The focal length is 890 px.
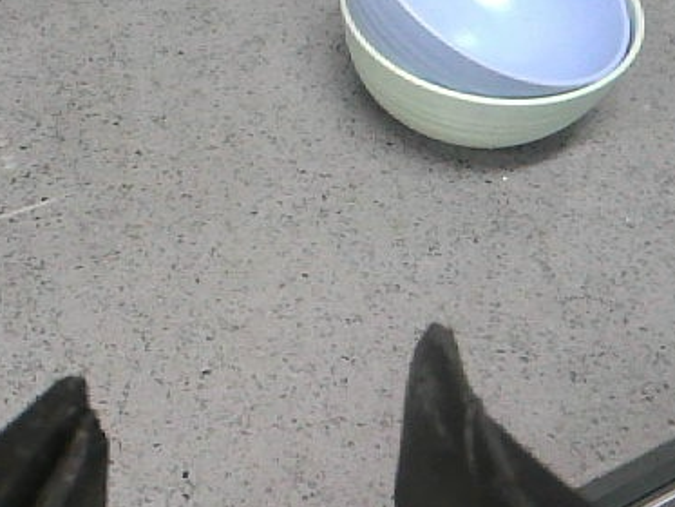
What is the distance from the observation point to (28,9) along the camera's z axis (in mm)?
459

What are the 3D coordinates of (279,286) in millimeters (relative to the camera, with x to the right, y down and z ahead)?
(-24, 14, 367)

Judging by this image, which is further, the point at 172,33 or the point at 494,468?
the point at 172,33

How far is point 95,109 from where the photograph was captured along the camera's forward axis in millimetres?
419

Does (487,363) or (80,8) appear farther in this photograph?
(80,8)

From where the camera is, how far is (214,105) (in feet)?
1.399

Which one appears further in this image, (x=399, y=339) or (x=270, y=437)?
(x=399, y=339)

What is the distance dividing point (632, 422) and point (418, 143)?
0.512 ft

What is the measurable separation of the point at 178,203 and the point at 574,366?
0.585 ft

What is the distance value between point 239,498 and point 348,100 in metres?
0.207

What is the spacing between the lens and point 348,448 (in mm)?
326

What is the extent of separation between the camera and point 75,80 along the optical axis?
0.429 m

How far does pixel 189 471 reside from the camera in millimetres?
316

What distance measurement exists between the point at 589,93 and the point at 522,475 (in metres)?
0.307

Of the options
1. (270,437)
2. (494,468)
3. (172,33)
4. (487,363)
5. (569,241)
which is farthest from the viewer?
(172,33)

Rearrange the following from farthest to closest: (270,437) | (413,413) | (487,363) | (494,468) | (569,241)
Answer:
(569,241) → (487,363) → (270,437) → (413,413) → (494,468)

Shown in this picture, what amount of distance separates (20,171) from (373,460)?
0.204 m

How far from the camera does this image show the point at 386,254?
38.1cm

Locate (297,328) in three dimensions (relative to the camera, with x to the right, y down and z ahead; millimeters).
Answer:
(-16, 30, 355)

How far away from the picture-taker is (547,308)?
0.371 metres

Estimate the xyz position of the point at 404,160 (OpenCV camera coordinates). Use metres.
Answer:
(0.031, -0.043, 0.415)

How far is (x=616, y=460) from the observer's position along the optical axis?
0.335 m

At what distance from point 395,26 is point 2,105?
7.63 inches
